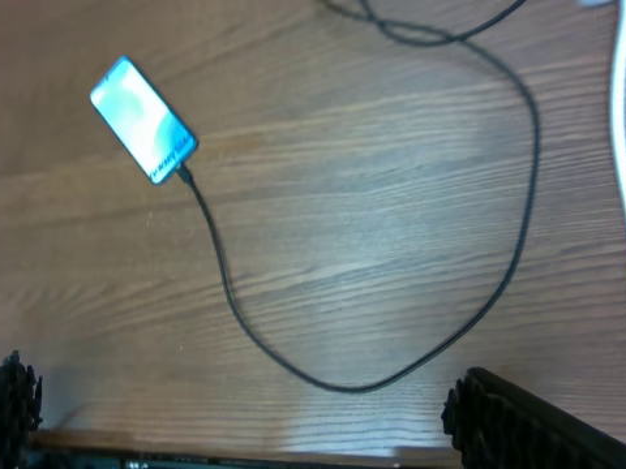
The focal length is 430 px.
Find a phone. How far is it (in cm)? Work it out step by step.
Position in the image: (158, 138)
Endpoints: (120, 138), (163, 101)
Apparent size = sqrt((163 - 120)^2 + (138 - 101)^2) = 57 px
True size ≈ 7.3 cm
Distance = focal length * true size / apparent size = 430 * 7.3 / 57 = 55.1 cm
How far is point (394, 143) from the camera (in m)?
0.422
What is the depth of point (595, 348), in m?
0.362
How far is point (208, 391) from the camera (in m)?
0.486
